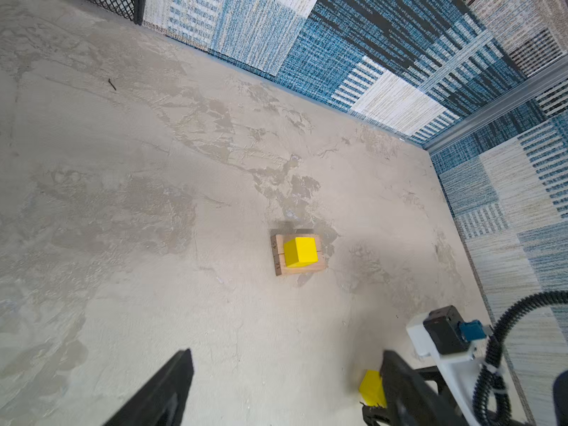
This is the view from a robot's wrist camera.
Would the gripper have to move left or right to meet the yellow cube at x=299, y=249? right
How far forward until the jaws are level with the yellow cube at x=299, y=249? Measure in m. Just the number. 0.18
